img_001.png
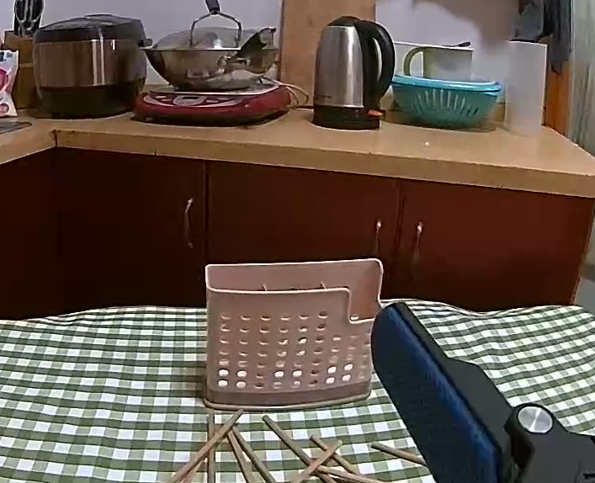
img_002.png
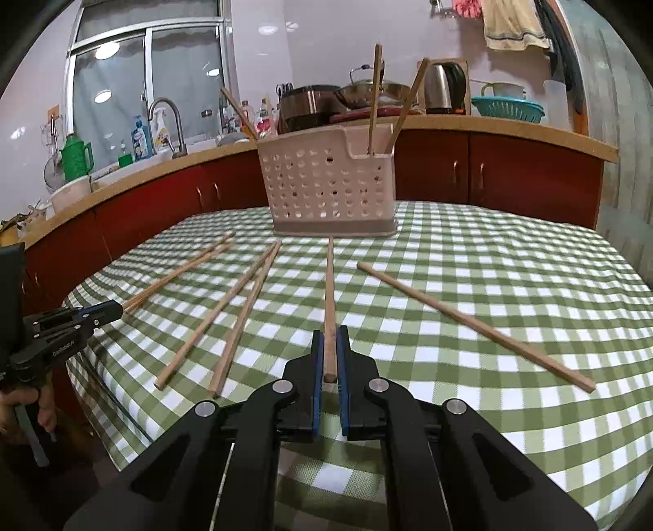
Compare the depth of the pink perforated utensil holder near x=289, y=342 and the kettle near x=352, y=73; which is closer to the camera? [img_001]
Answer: The pink perforated utensil holder
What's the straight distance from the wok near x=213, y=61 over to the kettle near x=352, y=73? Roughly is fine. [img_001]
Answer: 30 centimeters
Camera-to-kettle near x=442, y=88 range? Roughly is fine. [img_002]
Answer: 59 centimeters
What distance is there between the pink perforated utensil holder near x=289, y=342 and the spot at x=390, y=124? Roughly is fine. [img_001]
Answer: 76 centimeters
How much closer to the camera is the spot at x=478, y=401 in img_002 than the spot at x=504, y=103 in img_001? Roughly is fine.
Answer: 114 centimeters
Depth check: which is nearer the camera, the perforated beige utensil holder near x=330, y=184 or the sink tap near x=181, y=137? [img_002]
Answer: The perforated beige utensil holder
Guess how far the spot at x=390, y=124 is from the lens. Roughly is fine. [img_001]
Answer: 115 centimeters
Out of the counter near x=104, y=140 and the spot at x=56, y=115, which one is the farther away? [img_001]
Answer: The spot at x=56, y=115
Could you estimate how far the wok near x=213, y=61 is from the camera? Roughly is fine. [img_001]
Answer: 105 centimeters
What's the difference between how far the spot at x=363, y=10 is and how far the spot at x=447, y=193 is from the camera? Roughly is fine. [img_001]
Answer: 40 centimeters
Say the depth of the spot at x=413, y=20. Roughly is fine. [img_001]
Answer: 129 centimeters
